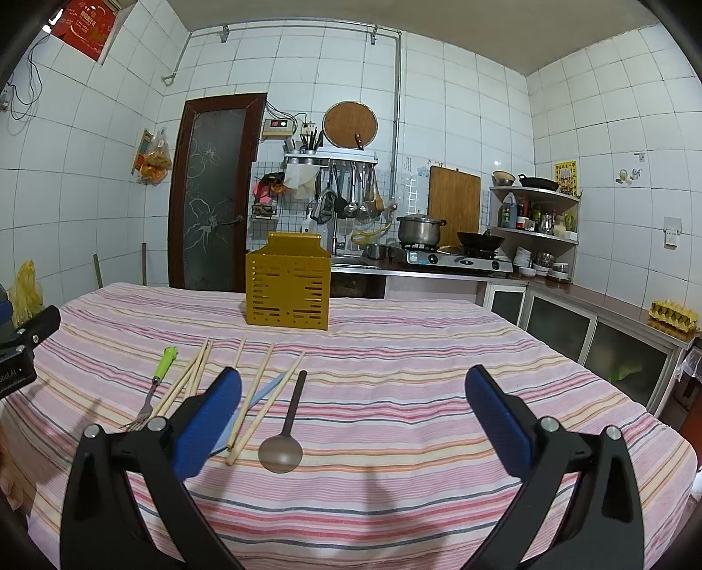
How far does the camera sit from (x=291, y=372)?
12.67 inches

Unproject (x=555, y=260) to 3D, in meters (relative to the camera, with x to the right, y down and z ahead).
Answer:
(1.581, -0.217, 1.667)

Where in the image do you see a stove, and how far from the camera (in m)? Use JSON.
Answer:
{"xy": [455, 261], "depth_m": 1.377}

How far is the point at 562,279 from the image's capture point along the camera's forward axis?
1.507m

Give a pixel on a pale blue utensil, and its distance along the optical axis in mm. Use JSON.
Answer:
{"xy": [257, 397], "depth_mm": 261}

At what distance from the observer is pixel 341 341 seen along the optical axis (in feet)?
1.404

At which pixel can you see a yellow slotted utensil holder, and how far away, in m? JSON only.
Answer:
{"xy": [288, 287], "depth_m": 0.465}

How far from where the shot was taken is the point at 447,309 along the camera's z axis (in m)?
0.621

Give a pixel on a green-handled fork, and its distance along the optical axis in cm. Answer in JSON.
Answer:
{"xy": [157, 379], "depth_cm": 24.3}

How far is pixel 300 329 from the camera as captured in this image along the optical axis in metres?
0.476

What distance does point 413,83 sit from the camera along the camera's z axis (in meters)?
1.580

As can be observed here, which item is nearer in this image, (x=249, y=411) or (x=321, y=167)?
(x=249, y=411)

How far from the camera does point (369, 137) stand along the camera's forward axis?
1.632 meters

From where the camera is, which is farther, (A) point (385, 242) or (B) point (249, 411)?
(A) point (385, 242)

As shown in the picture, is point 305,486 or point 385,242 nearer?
point 305,486

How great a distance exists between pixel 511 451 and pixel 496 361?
35.0cm

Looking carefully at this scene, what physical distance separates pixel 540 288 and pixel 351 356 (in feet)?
4.692

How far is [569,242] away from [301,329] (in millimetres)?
1945

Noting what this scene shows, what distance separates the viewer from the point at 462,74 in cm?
159.6

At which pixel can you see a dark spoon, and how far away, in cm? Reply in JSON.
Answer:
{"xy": [288, 430], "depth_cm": 21.8}

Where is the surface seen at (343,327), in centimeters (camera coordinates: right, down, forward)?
(-1.6, 7.1, 48.9)

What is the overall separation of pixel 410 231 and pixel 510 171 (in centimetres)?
126.2
